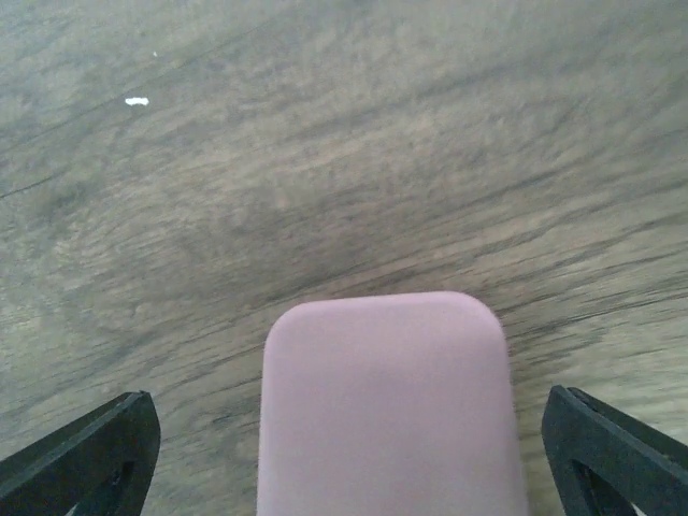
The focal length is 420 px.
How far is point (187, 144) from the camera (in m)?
0.198
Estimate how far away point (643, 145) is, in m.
0.137
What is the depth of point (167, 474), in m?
0.155
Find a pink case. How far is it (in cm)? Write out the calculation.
Pixel: (388, 419)
Edge pixels: (261, 404), (512, 404)
Size in pixels = 512 - 261 = 251 px
True size ≈ 6.8 cm
Distance from the camera = focal length · true size / size in pixels = 420 · 6.8 / 251 = 11.4 cm
